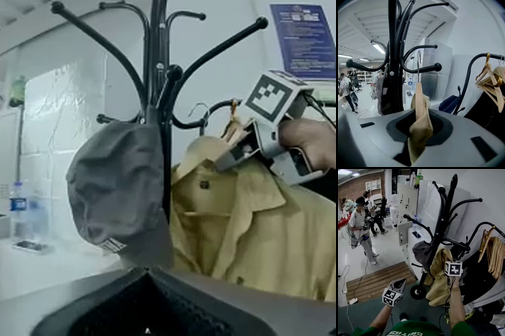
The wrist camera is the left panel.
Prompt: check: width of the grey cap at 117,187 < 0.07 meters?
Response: Nope

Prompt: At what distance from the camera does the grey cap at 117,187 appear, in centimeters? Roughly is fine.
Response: 30 centimeters

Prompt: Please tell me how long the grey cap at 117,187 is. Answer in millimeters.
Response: 198 millimeters

